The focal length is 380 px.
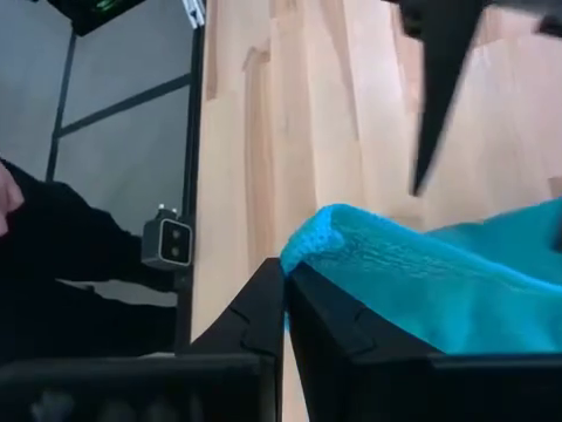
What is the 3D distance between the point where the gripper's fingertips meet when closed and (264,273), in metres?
0.018

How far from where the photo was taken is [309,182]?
374 millimetres

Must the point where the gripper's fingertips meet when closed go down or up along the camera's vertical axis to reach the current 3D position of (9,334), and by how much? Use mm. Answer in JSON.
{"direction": "down", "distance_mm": 200}

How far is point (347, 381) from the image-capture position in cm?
6.3

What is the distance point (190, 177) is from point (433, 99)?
33.7cm

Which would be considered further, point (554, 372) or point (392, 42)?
point (392, 42)

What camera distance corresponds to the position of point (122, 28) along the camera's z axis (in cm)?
211.0

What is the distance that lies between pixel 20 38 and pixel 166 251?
328.7cm

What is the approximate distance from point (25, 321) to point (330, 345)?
782mm

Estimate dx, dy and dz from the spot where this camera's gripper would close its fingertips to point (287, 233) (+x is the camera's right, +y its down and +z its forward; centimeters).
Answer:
(0.2, 0.3, 25.8)

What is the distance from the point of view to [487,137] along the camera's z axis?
0.315 m

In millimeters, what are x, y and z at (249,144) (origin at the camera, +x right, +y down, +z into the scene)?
(-35, -73, 420)

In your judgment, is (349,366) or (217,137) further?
(217,137)

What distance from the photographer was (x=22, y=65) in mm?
2575

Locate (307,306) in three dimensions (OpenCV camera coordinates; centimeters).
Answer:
(0.6, 2.1, 8.3)

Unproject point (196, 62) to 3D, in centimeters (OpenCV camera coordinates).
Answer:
(-11.4, -19.7, 50.1)

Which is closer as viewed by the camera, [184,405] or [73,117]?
[184,405]

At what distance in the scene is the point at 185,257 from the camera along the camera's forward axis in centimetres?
38.9

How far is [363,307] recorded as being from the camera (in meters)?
0.078

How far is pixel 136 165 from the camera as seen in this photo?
5.602 feet

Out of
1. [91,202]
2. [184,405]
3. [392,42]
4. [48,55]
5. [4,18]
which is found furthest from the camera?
[4,18]

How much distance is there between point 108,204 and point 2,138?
4.349 ft

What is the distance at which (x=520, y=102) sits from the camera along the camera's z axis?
31.2 centimetres

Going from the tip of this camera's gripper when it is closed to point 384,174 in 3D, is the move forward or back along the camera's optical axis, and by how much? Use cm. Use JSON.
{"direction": "forward", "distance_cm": 23.4}

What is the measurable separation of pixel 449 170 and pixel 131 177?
1609mm

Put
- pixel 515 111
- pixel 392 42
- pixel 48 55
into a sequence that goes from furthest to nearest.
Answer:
pixel 48 55 > pixel 392 42 > pixel 515 111

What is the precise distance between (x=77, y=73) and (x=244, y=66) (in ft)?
7.183
